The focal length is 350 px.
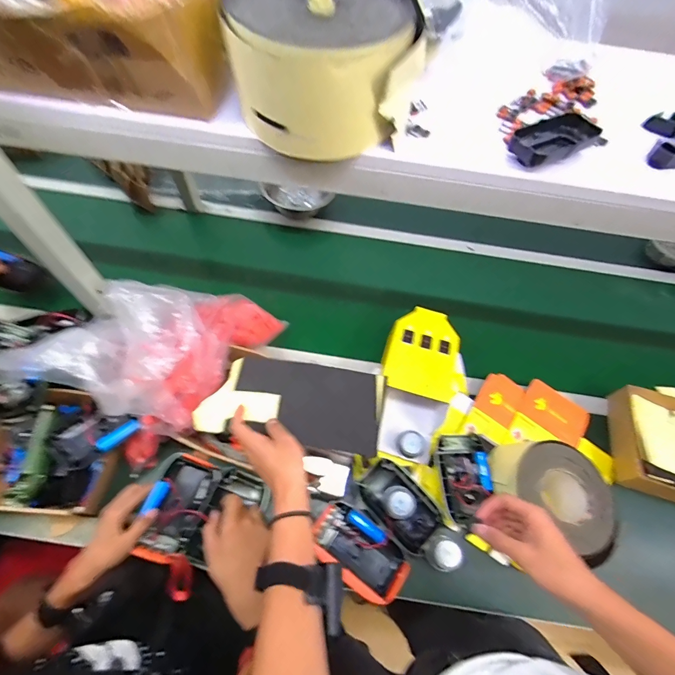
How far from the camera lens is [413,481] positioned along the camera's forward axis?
658mm

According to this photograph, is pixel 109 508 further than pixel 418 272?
No

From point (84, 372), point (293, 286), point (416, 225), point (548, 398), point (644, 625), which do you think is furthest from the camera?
point (416, 225)

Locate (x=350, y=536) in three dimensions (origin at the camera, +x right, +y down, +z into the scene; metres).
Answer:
(0.023, 0.348, 0.620)

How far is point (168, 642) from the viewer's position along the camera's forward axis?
65.3 cm

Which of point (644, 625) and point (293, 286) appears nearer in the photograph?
point (644, 625)

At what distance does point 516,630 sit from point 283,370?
57.0cm

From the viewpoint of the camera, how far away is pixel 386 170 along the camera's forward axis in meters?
0.411

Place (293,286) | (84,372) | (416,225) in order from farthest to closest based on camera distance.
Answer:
1. (416,225)
2. (293,286)
3. (84,372)

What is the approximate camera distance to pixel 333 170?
43.2 centimetres

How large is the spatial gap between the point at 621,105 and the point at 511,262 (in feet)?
1.337

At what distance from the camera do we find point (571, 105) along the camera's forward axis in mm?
479

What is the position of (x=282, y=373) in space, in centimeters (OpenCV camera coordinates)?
(-9.9, 6.5, 63.8)

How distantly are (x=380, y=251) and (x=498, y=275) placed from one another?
0.355 metres

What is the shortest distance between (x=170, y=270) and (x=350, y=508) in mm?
701

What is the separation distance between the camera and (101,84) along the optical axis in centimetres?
37.7

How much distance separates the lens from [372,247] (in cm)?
105.5

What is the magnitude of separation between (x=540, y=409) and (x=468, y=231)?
499mm

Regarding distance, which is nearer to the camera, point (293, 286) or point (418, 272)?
point (293, 286)

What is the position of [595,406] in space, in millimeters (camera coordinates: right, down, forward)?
(584, 156, 802)

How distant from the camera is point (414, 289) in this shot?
3.739 ft

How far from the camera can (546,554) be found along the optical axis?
403 mm

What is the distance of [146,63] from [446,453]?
713mm
